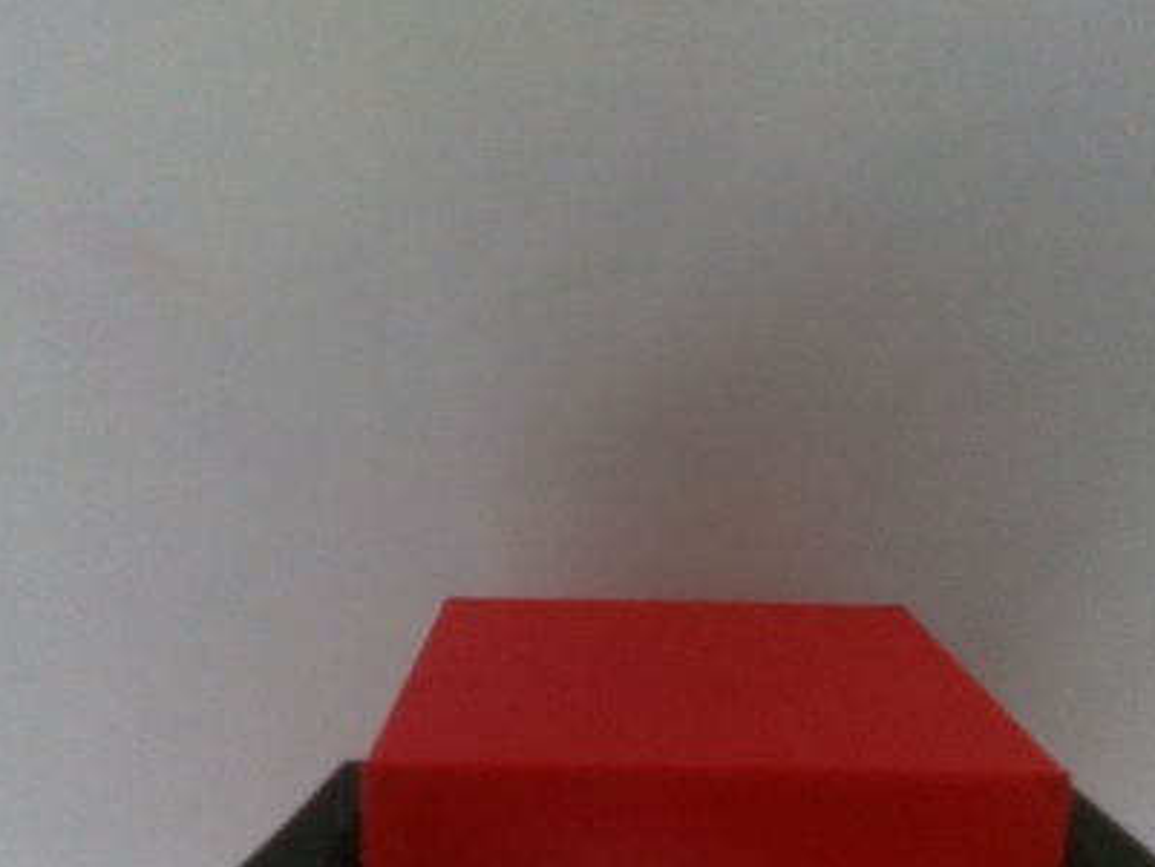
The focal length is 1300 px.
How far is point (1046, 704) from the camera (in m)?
0.151
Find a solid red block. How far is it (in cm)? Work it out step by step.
Pixel: (715, 807)
Edge pixels: (364, 816), (1067, 816)
Apparent span = 1067 - 364 = 703 px
Physical span ≈ 5.2 cm
Depth = focal length * physical span / apparent span = 1300 * 5.2 / 703 = 9.6 cm
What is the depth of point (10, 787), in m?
0.158
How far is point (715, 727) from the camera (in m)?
0.101
